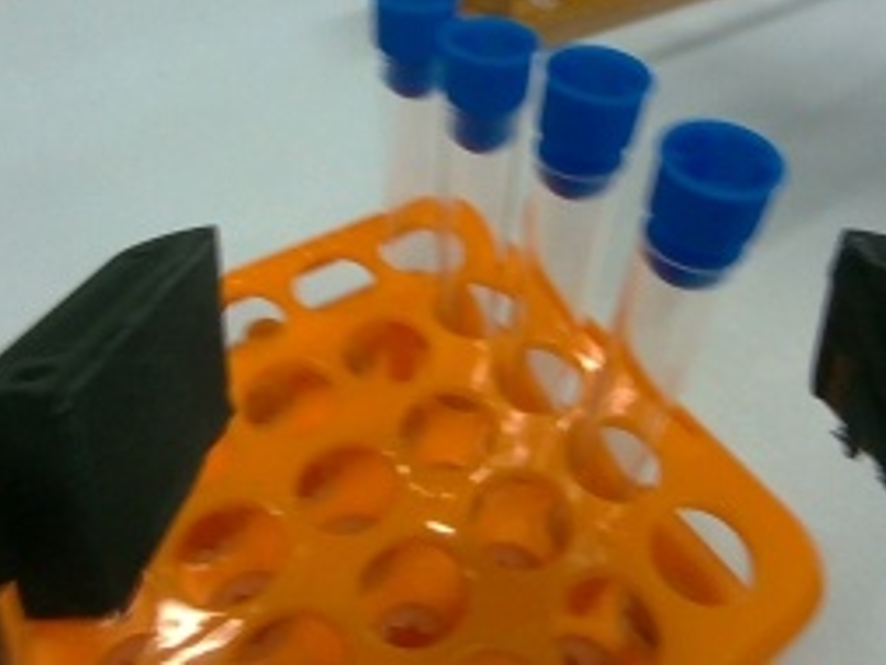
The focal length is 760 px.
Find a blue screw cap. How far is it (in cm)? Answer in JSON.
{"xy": [723, 166], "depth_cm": 10.1}
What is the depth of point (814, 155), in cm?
30.1
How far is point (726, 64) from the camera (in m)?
0.347
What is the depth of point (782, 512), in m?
0.137
